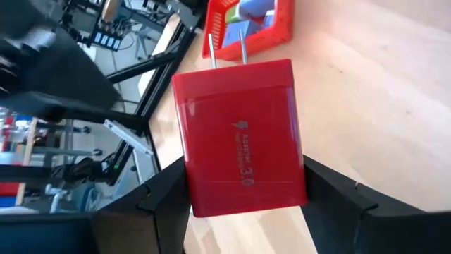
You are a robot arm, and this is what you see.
Is the breadth of the red plug adapter @ x=239, y=134 smaller than 25 millimetres? Write 1 for yes and 0 for no.
Answer: 0
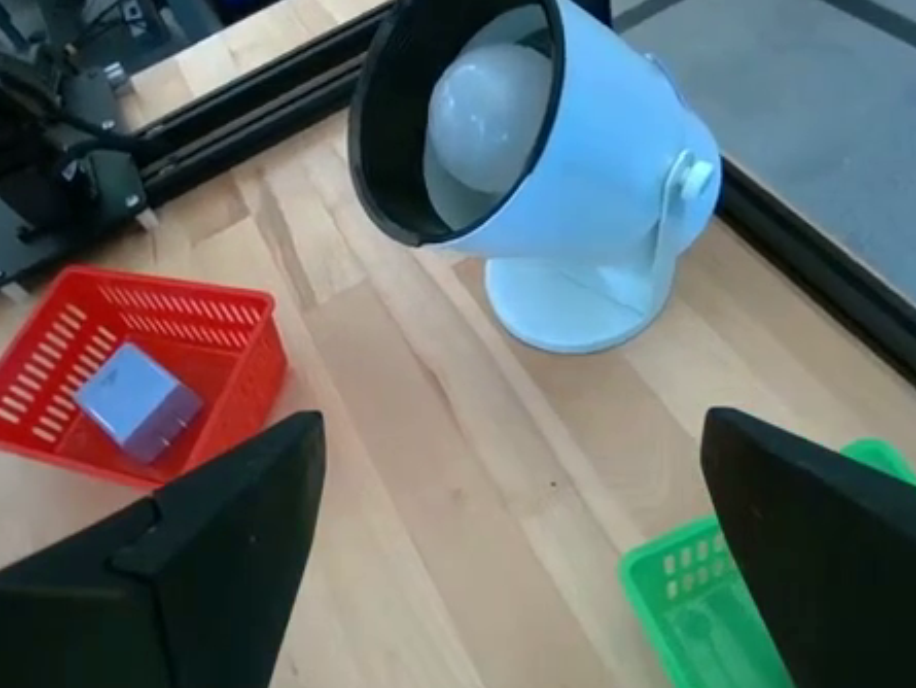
Is the breadth of the lavender block @ x=132, y=404 smaller than 100 millimetres? Write 1 for yes and 0 for no.
Answer: 1
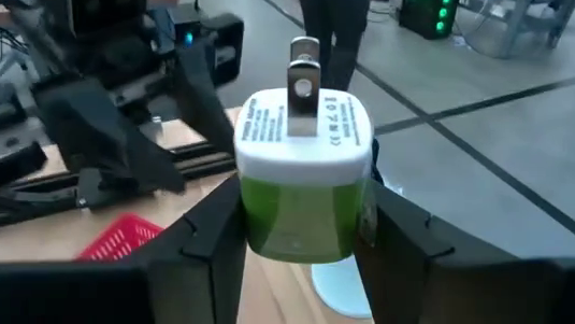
Is the breadth of the green-and-white plug charger @ x=303, y=179 smaller than 14 millimetres? Write 1 for yes and 0 for no.
Answer: 0
